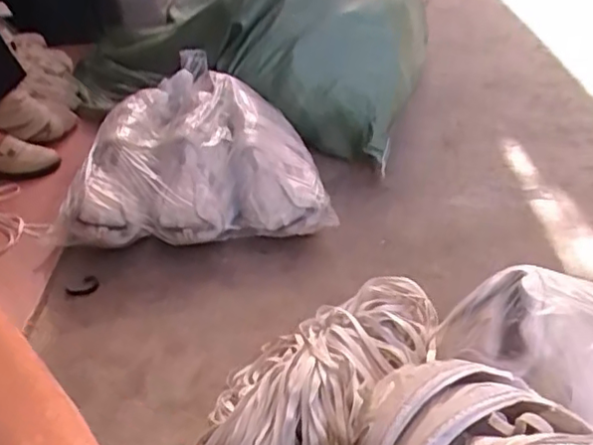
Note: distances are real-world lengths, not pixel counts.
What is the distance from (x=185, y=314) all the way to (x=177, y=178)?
0.938ft

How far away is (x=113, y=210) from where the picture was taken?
1.151 meters

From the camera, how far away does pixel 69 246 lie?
3.889 ft

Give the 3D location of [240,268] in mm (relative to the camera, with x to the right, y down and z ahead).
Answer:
(-108, 89, 1199)

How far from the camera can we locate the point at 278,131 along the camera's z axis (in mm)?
1276

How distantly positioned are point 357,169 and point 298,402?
3.140 ft

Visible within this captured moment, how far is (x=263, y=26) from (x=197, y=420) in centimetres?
114.0

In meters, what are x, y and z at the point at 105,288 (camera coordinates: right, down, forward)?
(-0.336, 0.117, 1.104)

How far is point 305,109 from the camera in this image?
1584 millimetres

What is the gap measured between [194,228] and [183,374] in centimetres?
31.1

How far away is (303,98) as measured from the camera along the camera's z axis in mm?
1577

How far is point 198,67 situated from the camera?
1.467m

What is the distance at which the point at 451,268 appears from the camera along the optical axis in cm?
116.1

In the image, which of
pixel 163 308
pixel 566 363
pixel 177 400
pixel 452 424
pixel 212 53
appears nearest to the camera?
pixel 452 424

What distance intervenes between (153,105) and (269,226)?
1.388 feet

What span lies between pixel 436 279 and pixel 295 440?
0.606 m

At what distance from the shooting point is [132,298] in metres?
1.063

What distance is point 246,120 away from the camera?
4.161ft

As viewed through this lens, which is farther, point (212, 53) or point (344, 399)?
point (212, 53)

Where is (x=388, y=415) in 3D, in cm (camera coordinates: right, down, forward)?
(7.5, 15.9, 51.3)

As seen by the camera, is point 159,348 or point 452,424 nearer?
point 452,424

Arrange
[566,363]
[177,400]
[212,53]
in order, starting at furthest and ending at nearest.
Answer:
[212,53] → [177,400] → [566,363]

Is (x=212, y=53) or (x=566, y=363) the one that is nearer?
(x=566, y=363)
